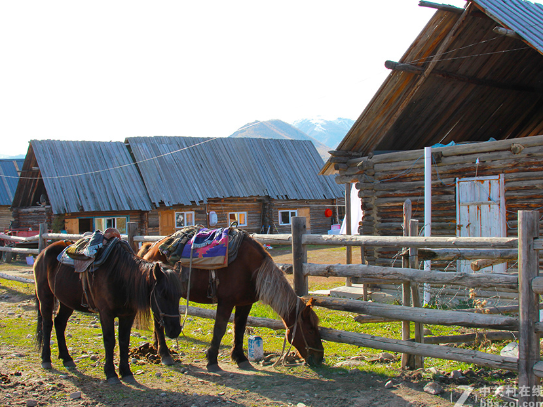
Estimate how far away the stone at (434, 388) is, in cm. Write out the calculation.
Edges: (424, 385), (443, 391)
True span ≈ 17.9 cm
Span in the image = √((443 - 424)² + (391 - 385)²) = 20 px
Focal length ≈ 450 px
Depth = focal length · true span / span in the image = 450 · 17.9 / 20 = 402.7 cm
